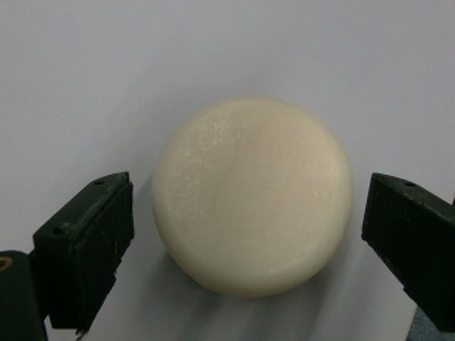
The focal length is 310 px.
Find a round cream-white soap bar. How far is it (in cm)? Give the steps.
Pixel: (252, 176)
Edges: (152, 197), (351, 197)
Size in pixels = 351 - 152 = 199 px
Physical size ≈ 6.2 cm
Distance from the camera = focal length * physical size / size in pixels = 310 * 6.2 / 199 = 9.7 cm
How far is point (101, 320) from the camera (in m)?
0.120
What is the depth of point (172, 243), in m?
0.094
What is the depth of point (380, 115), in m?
0.143
